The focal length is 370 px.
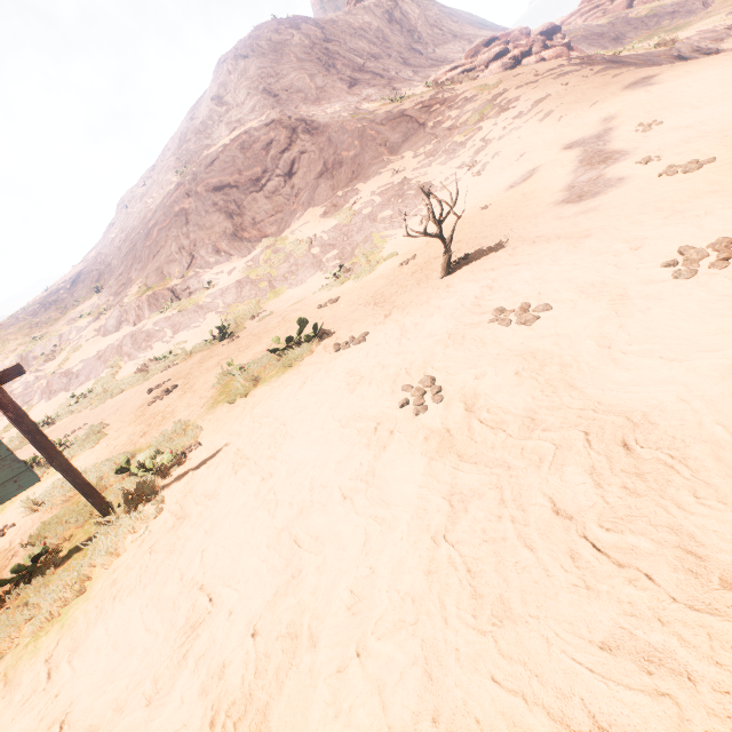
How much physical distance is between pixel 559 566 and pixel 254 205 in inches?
1047

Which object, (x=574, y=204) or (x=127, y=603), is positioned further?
(x=574, y=204)

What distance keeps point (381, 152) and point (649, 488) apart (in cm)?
2259

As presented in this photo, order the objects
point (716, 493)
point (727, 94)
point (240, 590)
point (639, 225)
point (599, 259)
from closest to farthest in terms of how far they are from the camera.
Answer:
point (716, 493)
point (240, 590)
point (599, 259)
point (639, 225)
point (727, 94)

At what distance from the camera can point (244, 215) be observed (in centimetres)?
2422

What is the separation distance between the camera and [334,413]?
185 inches

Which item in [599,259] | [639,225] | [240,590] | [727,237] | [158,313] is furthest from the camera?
[158,313]

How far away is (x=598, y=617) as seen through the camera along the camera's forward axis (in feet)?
5.53

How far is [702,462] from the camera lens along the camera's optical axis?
2107 millimetres

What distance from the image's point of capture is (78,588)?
369cm

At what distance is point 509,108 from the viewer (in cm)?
1659

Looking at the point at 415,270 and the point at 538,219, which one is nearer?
the point at 538,219

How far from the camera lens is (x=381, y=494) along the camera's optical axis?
120 inches

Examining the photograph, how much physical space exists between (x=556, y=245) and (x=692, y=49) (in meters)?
30.3

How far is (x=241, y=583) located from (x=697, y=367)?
3802 mm

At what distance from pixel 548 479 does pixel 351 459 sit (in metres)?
1.84

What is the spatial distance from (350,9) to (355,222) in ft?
193

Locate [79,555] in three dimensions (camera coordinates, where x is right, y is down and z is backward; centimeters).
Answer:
(-337, 223, -430)

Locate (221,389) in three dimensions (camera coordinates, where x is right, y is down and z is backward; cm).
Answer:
(-318, 52, -805)

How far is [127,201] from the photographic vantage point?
137ft

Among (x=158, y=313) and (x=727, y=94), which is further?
(x=158, y=313)

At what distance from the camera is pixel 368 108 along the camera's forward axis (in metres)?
25.2

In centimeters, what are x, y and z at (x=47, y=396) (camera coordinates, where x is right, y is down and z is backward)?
(-1762, 168, -2025)
